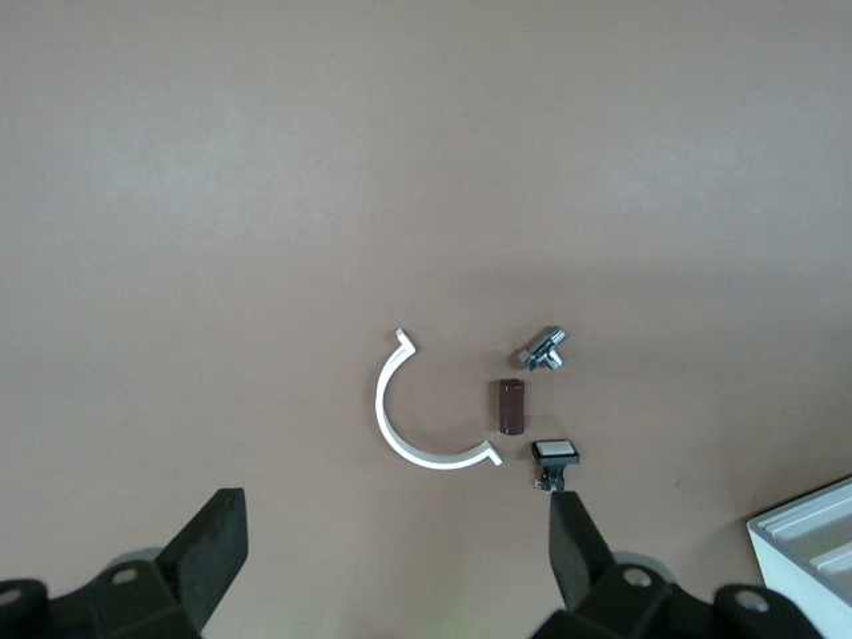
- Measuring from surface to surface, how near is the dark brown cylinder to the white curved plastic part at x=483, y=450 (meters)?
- 0.02 m.
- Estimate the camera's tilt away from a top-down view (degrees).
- 11 deg.
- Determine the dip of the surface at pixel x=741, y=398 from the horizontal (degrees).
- 0 deg.
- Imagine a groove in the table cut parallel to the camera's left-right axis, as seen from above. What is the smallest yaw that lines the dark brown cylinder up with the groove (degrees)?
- 90 deg.
